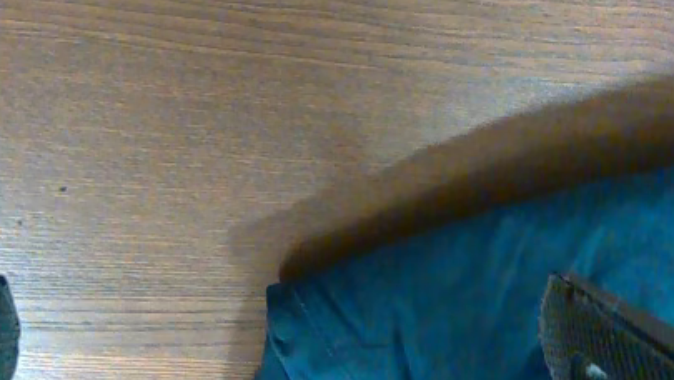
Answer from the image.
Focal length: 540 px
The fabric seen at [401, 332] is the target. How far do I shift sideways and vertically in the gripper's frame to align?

It's 6.1 cm right and 15.0 cm down in the gripper's frame.

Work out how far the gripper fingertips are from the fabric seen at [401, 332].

20.6 cm, roughly.

